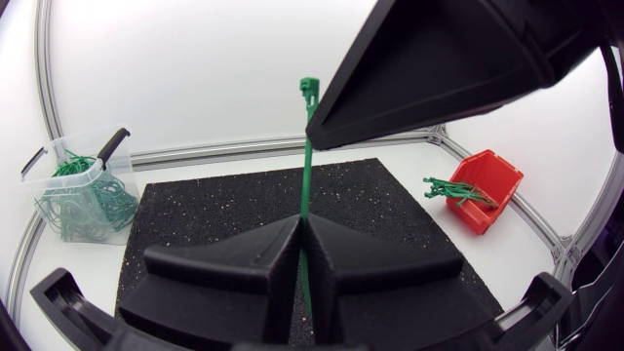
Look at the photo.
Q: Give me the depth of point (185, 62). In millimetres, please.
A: Roughly 443 millimetres
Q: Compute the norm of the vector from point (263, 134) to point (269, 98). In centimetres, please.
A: Roughly 10.3 centimetres
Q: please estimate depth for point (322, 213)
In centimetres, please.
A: Roughly 41.1 centimetres
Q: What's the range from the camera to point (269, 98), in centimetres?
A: Roughly 55.9 centimetres
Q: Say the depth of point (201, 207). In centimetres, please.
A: Roughly 39.4 centimetres
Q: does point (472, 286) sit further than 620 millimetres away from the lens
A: No
